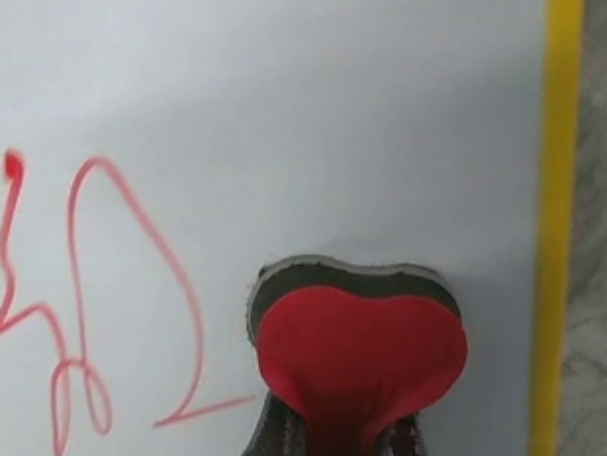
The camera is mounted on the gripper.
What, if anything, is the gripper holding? The gripper is holding a red eraser-like object with a dark pad and a curved, two-lobed end.
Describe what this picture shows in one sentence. A gripper holds a red, two-lobed eraser-like object over a white board with red scribbled lines and a yellow edge on the right.
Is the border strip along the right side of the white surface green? No, the strip along the right side is yellow.
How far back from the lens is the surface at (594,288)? 26.5 cm
